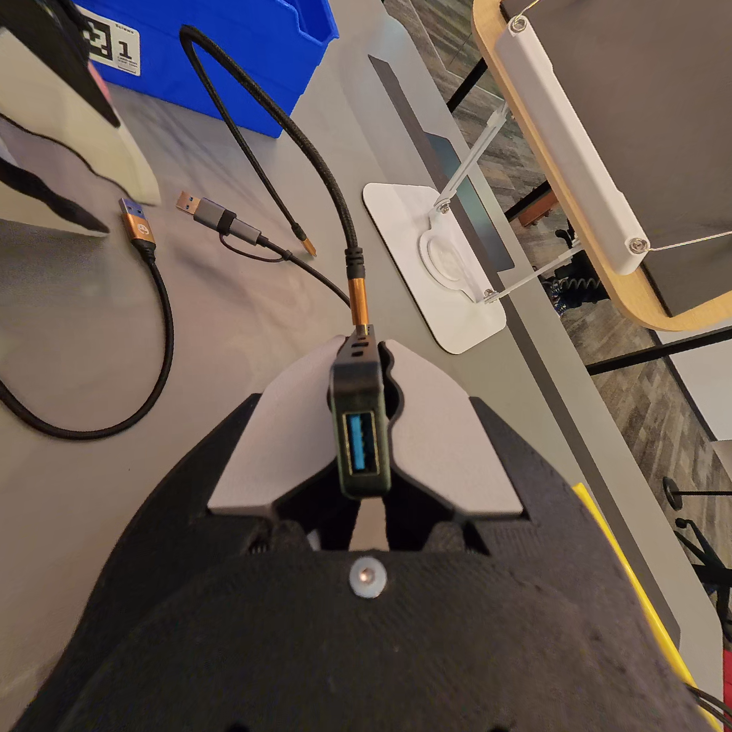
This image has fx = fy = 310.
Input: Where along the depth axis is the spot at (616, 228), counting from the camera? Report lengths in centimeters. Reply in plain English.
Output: The z-distance from the camera to the spot at (616, 228) is 22.4 cm.
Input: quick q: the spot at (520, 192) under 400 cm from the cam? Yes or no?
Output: yes
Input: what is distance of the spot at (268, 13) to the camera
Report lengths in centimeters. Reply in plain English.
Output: Looking through the camera, the spot at (268, 13) is about 20.8 cm away.
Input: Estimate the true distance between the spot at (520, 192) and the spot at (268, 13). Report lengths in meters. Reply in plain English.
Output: The distance separating the spot at (520, 192) and the spot at (268, 13) is roughly 3.172 m.
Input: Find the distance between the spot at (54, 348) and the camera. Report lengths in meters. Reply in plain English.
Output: The z-distance from the camera to the spot at (54, 348) is 0.165 m.
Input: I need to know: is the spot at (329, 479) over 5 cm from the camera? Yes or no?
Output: yes
